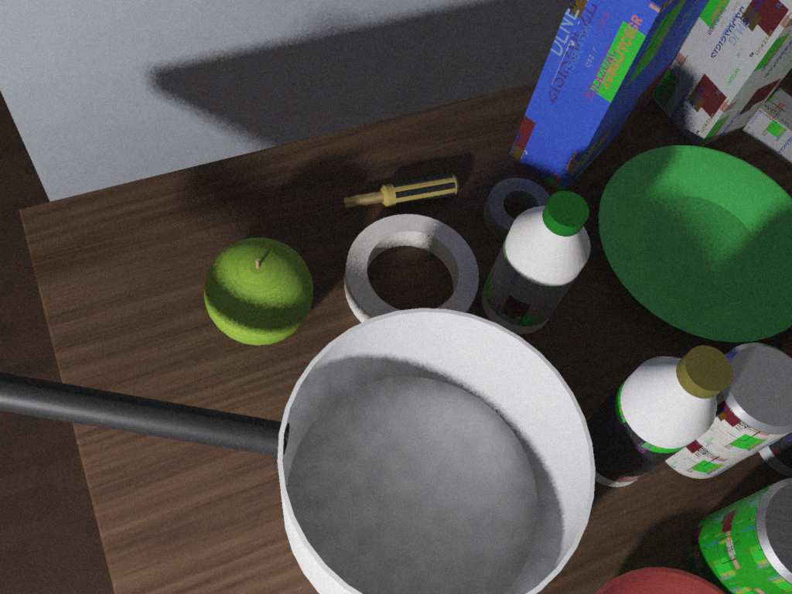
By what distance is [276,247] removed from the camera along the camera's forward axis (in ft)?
2.032

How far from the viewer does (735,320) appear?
2.323 ft

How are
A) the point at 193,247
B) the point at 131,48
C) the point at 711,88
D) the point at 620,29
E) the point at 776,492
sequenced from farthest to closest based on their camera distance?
the point at 131,48 → the point at 711,88 → the point at 193,247 → the point at 620,29 → the point at 776,492

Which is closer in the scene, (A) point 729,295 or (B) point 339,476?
(B) point 339,476

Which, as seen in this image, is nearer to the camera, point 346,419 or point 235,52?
point 346,419

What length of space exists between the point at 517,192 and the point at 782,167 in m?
0.281

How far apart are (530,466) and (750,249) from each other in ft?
1.000

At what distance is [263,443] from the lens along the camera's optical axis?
1.660 feet

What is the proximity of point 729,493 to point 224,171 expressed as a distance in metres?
0.497

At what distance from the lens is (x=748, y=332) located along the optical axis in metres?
0.693

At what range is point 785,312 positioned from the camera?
70.9 centimetres

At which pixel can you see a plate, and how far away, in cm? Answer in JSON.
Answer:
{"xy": [701, 242], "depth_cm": 75.1}

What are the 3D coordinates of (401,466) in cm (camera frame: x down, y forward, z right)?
(12.8, 62.2, 0.4)

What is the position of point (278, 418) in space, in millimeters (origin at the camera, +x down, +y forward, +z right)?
(93, 632, -90)

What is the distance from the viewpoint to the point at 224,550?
58.4 cm

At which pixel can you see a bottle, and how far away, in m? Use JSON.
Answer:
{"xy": [537, 264], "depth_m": 0.599}

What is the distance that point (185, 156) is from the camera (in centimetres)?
116.7

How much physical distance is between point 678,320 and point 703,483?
0.134 m

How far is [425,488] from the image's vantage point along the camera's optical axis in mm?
617
